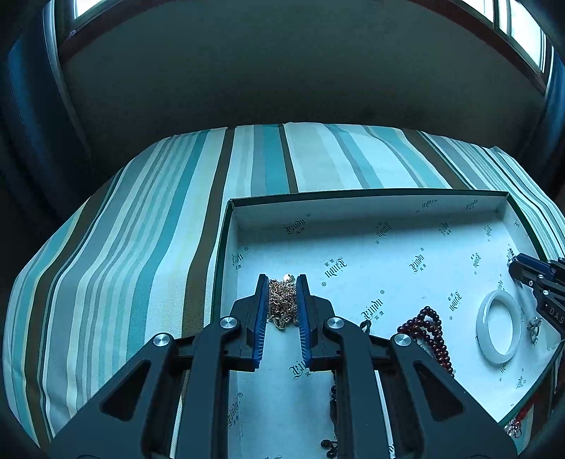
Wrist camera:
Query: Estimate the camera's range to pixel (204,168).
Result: 27.5 cm
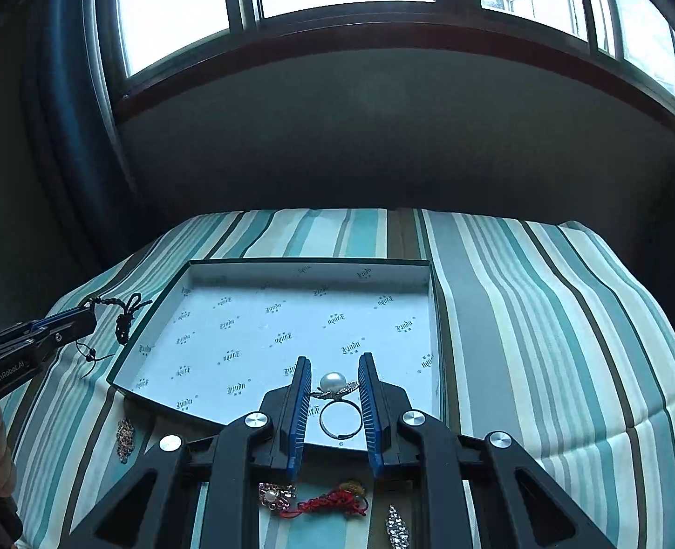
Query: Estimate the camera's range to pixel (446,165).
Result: 66.1 cm
